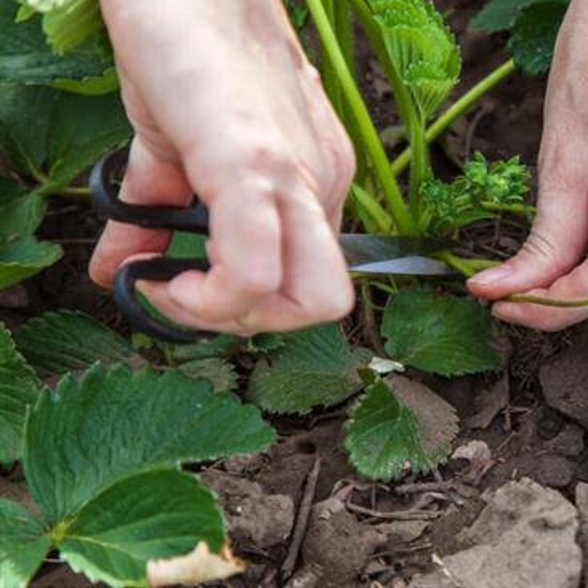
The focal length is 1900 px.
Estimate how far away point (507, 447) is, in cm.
81.1
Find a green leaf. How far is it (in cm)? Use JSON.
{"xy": [127, 433], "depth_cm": 73.6}
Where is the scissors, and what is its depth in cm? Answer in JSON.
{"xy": [196, 223], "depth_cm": 69.3}
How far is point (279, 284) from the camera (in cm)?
62.2
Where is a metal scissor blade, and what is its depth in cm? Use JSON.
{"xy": [394, 255], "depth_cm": 79.5}
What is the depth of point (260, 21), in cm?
65.3
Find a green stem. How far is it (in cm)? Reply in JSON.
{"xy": [459, 109], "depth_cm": 87.3}
